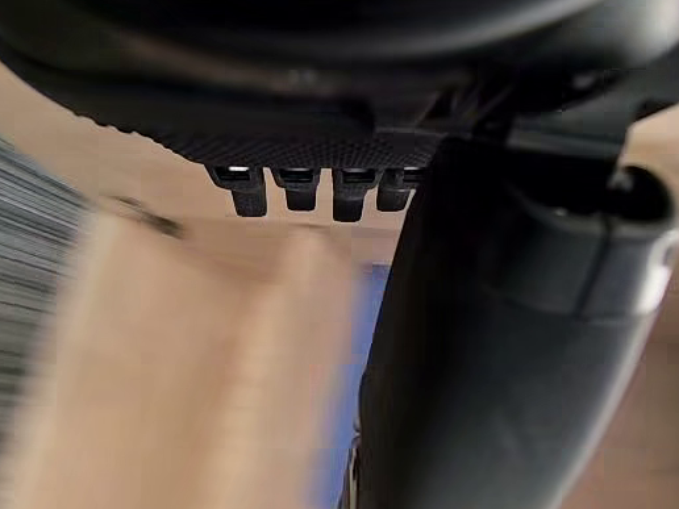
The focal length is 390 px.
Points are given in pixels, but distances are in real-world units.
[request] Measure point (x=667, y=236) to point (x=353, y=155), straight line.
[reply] 2 inches.
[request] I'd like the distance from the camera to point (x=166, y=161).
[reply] 16 inches.
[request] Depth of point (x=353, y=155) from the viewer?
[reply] 3 inches.
